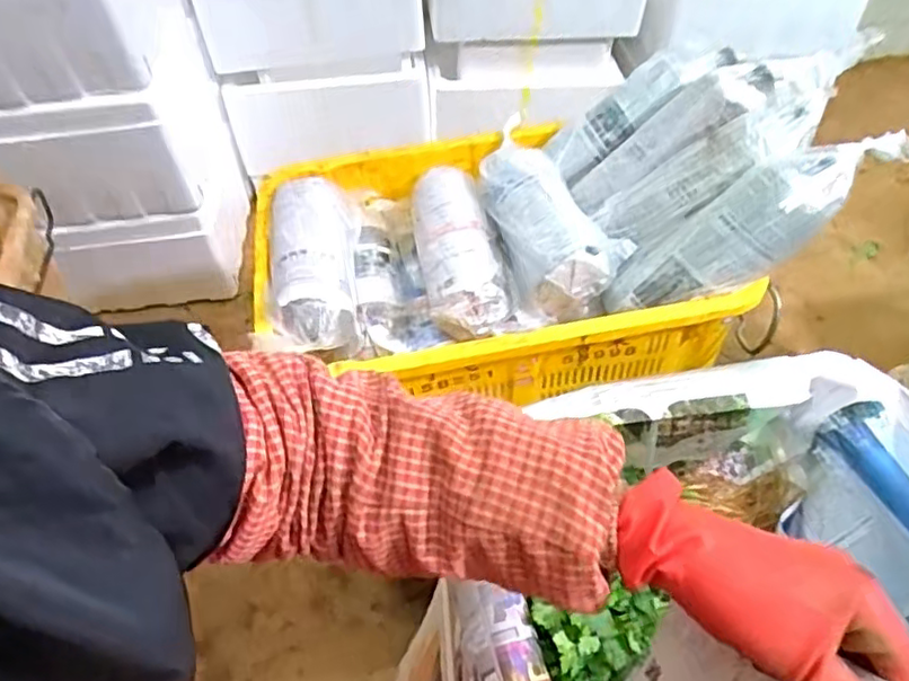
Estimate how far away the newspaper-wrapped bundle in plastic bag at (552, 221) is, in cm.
95.6
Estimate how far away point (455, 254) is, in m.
0.94
